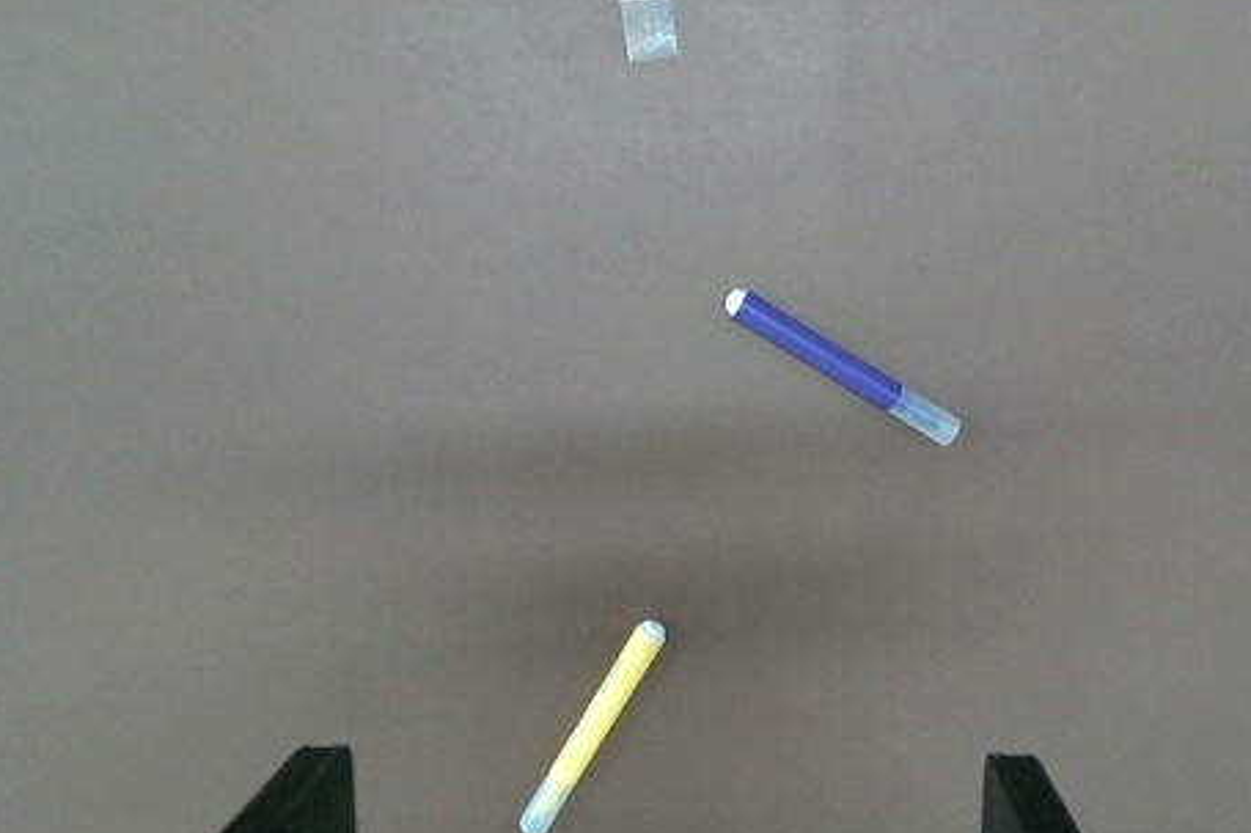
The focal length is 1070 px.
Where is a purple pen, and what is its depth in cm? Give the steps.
Location: (746, 306)
Edges: (728, 297), (956, 435)
Span in the image = sqrt((956 - 728)**2 + (435 - 297)**2) = 267 px
True span ~ 13.4 cm
Depth = focal length * true span / span in the image = 1070 * 13.4 / 267 = 53.7 cm
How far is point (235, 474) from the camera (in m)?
0.530
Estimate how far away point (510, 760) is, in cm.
55.8
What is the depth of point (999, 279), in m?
0.529
